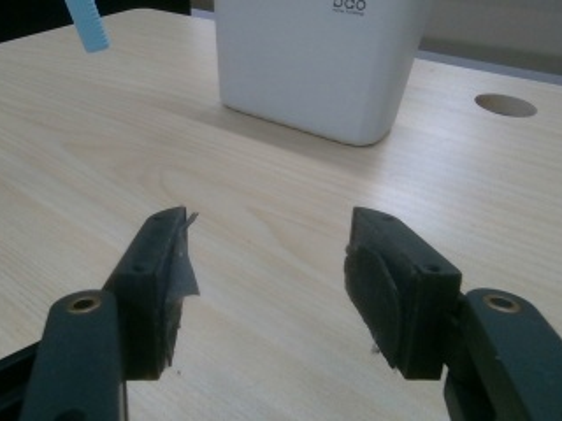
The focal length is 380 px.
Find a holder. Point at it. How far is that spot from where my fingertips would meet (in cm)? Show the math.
Where the fingertips would meet: pixel (264, 232), depth ≈ 11.2 cm
Holder: pixel (318, 60), depth ≈ 25.3 cm
Forward = object depth − fingertip depth = 25.3 − 11.2 = 14.1 cm
Right of the fingertips ≈ 4.7 cm
Down from the fingertips ≈ -10.6 cm
Total distance = √(forward² + right² + down²) = √(14.1² + 4.7² + (-10.6)²) = 18.3 cm
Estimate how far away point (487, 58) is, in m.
1.369
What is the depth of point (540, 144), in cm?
28.0
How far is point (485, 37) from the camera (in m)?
1.334
